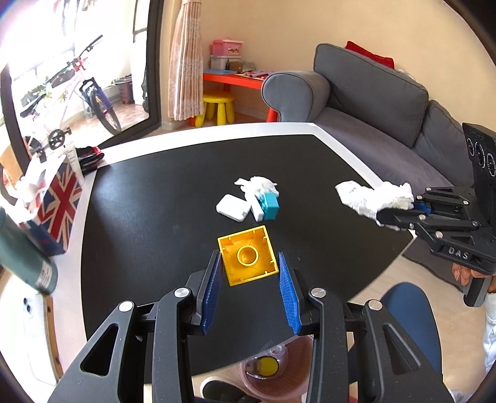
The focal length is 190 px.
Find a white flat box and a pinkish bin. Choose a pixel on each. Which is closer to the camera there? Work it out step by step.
White flat box: at (232, 208), depth ≈ 30.7 cm
Pinkish bin: at (273, 372), depth ≈ 44.6 cm
Depths: 30.7 < 44.6
Closer: white flat box
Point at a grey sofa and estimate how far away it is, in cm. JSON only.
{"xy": [372, 102], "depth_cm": 83.5}
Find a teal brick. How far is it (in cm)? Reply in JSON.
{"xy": [269, 206], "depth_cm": 28.7}
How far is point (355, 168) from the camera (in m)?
0.47
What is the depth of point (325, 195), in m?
0.37
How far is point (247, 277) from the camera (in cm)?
11.1
